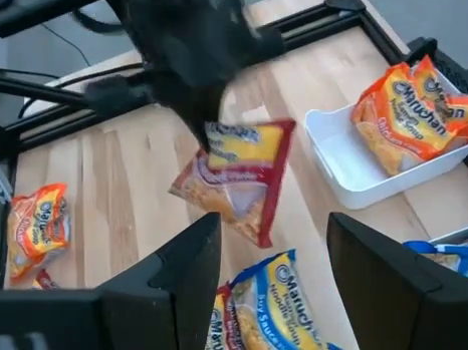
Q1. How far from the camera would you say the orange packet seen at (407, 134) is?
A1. Roughly 40.7 cm

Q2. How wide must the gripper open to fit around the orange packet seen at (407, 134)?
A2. Roughly 9.4 cm

